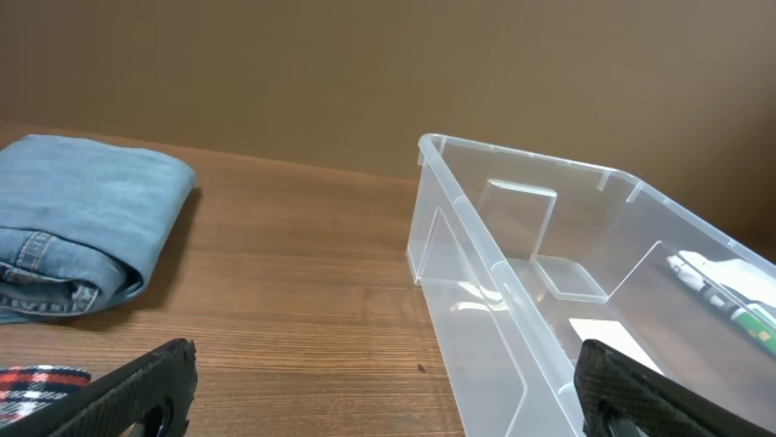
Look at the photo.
Prompt: How far to go forward till I'm level with the denim located at (92, 194)?
Response: 243 millimetres

Prompt: Please say if the plaid cloth located at (36, 384) is on the left or right of the tool.
Response: left

Prompt: Need to know: does aligning with the denim located at (92, 194) require a leftward move of the jaws? Yes or no?
Response: yes

Prompt: Forward gap along the approach axis between gripper tips and the plaid cloth located at (36, 384)?
Response: 66 millimetres

